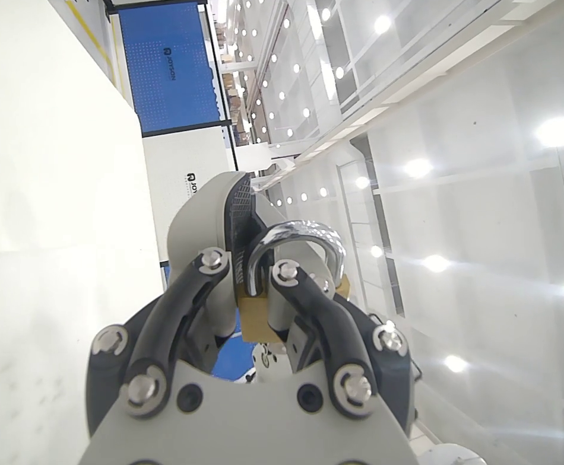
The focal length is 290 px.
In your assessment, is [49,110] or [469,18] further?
[469,18]

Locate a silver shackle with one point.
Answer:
(304, 235)

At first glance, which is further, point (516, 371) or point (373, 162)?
point (373, 162)

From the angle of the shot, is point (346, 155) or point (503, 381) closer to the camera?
point (503, 381)

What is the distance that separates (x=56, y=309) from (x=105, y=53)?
3.424 metres

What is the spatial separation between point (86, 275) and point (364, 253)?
9.028m

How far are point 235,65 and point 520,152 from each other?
7565mm

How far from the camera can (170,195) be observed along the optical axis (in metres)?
3.177

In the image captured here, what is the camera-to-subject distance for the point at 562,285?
15.886 ft

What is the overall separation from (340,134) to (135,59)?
5.698m

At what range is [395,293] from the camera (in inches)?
337.88

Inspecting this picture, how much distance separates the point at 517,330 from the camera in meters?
5.800

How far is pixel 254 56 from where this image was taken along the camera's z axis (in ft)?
27.253

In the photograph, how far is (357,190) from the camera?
8.278 meters

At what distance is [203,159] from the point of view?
10.495 feet

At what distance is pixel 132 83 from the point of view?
2.926m

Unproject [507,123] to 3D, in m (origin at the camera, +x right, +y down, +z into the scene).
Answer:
(3.780, -1.813, 4.704)

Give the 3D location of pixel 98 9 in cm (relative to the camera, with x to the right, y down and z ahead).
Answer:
(-185.1, -224.5, 240.3)
